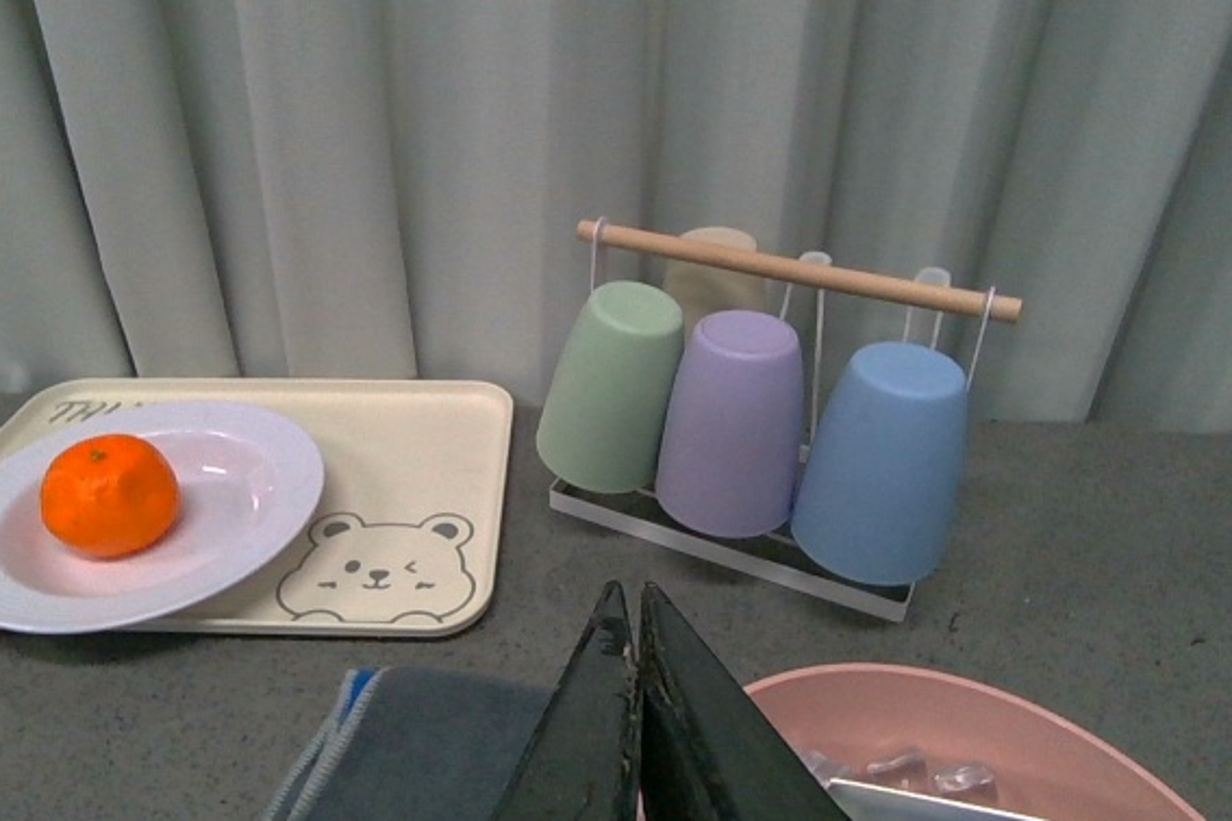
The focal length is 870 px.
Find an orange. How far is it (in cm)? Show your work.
Position in the image: (109, 491)
Edges: (109, 435), (109, 557)
Span in the image = 557 - 435 = 122 px
True span ≈ 7.3 cm
Depth = focal length · true span / span in the image = 870 · 7.3 / 122 = 52.1 cm
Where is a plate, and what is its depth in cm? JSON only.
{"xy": [248, 470], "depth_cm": 59.3}
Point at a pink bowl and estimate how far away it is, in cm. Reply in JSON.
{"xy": [857, 713], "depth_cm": 32.9}
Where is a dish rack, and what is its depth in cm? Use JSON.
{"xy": [770, 557], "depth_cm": 51.2}
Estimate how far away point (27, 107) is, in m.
0.581
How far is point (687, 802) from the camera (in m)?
0.072
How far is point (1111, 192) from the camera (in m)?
0.581
